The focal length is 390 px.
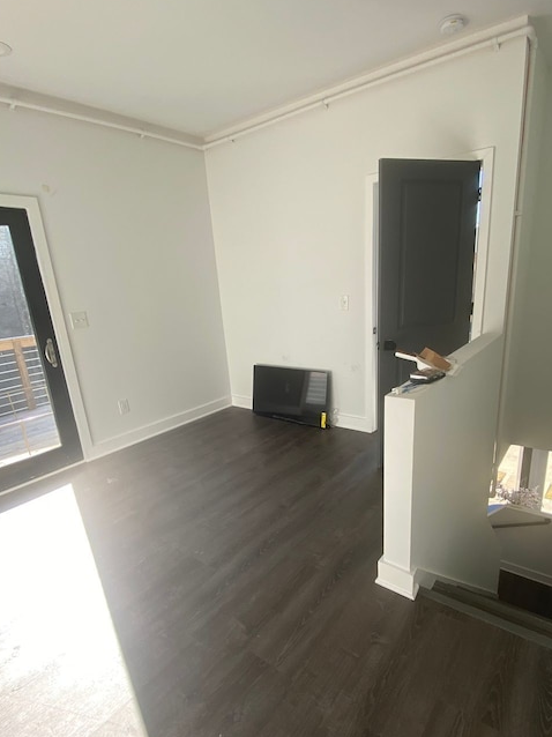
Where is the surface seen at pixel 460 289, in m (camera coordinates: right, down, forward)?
(1.29, -0.53, 2.77)

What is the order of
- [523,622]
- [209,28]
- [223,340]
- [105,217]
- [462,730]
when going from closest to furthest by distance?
1. [462,730]
2. [523,622]
3. [209,28]
4. [105,217]
5. [223,340]

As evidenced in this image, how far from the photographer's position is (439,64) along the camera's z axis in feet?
9.01

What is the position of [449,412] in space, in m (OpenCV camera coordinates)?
(0.89, 0.24, 1.96)

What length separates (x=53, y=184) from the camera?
315cm

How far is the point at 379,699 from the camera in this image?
4.19ft

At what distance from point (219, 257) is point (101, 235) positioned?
1.29 m

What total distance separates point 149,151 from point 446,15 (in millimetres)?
2474

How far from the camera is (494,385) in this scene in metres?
2.77

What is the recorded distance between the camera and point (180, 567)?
6.71ft

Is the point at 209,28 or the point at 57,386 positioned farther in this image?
the point at 57,386

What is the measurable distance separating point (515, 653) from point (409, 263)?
7.05ft

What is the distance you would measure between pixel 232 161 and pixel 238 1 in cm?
194

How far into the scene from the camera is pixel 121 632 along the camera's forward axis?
167 cm

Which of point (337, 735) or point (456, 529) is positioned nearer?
point (337, 735)

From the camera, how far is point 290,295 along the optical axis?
3.91 metres

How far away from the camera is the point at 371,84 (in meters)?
2.98

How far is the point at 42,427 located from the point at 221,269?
235cm

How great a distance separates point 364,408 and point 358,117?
2339 mm

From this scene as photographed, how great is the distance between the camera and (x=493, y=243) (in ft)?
8.81

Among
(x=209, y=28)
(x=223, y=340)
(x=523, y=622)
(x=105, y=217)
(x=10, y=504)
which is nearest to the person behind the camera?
(x=523, y=622)

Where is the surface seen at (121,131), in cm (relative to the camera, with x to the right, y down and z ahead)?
(-126, -192, 349)
